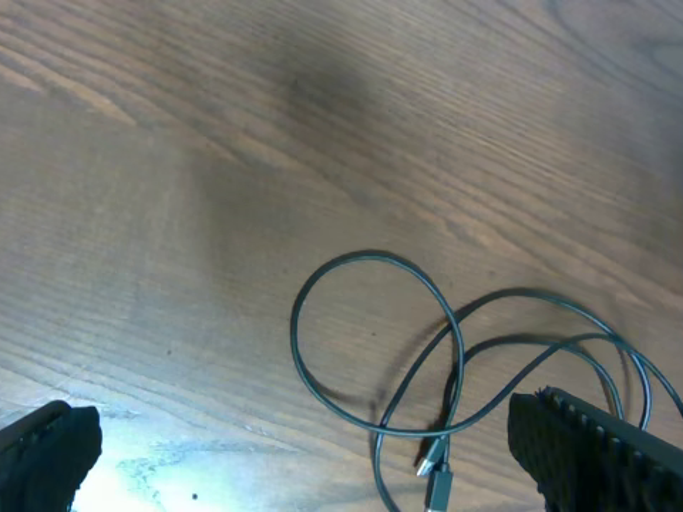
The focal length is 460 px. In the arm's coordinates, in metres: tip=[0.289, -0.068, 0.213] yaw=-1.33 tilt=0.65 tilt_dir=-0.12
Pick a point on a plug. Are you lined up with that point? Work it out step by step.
Plug: at (433, 477)
Where the gripper would land if lowered vertically: (212, 353)
Offset right in the image ≈ 0.159 m
Offset up in the image ≈ -0.089 m
Image right, in the arm's axes = (cos(yaw), sin(yaw)) = (cos(-1.33), sin(-1.33)) = (0.238, -0.971)
Image up, in the arm's axes = (-sin(yaw), cos(yaw)) = (0.971, 0.238)
Move = offset right · image right + offset up · image up = 0.159 · (0.238, -0.971) + (-0.089) · (0.971, 0.238) = (-0.049, -0.176) m
New position = tip + move = (0.289, -0.068) + (-0.049, -0.176) = (0.240, -0.244) m
Distance to move = √((-0.049)² + (-0.176)²) = 0.183 m
Lined up (within 0.02 m)? 0.183 ≥ 0.02, so no
